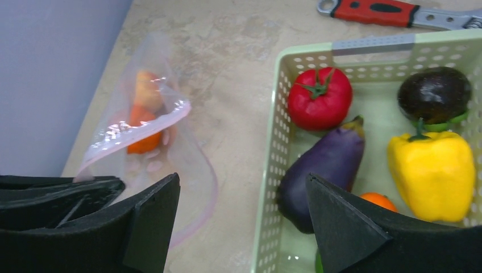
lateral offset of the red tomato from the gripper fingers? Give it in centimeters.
Right by 8.8 cm.
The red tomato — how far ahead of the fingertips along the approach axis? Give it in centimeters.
About 14.8 cm.
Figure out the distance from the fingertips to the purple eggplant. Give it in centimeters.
About 15.1 cm.
